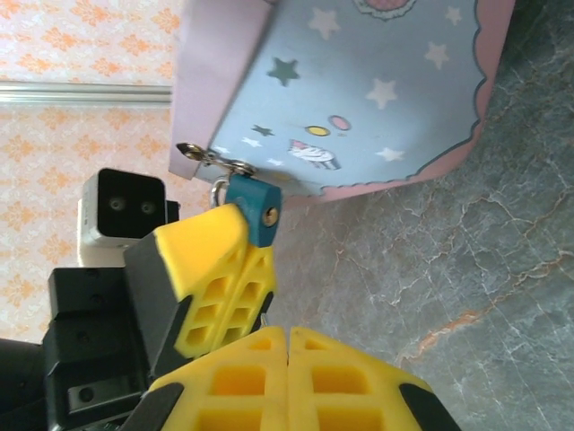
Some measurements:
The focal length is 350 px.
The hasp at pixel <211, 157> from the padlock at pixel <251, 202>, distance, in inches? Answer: The 3D distance between the hasp at pixel <211, 157> and the padlock at pixel <251, 202> comes to 1.0 inches.
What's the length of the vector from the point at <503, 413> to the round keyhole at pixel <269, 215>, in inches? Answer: Taking depth into account, the point at <503, 413> and the round keyhole at pixel <269, 215> are 5.1 inches apart.
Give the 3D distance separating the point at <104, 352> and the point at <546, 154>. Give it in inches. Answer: Measured point to point, the point at <104, 352> and the point at <546, 154> are 7.5 inches apart.
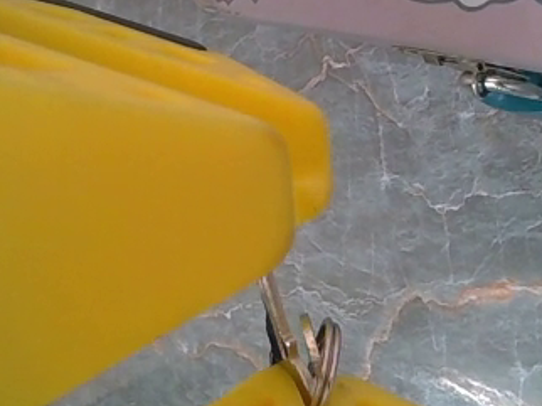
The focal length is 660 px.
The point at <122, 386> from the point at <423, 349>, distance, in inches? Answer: The 3D distance between the point at <122, 386> and the point at <423, 349> comes to 8.1 inches.
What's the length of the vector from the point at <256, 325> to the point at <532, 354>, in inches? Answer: Taking depth into account, the point at <256, 325> and the point at <532, 354> are 5.0 inches apart.
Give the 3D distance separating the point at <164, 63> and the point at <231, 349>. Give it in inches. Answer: Measured point to point, the point at <164, 63> and the point at <231, 349> are 9.0 inches apart.
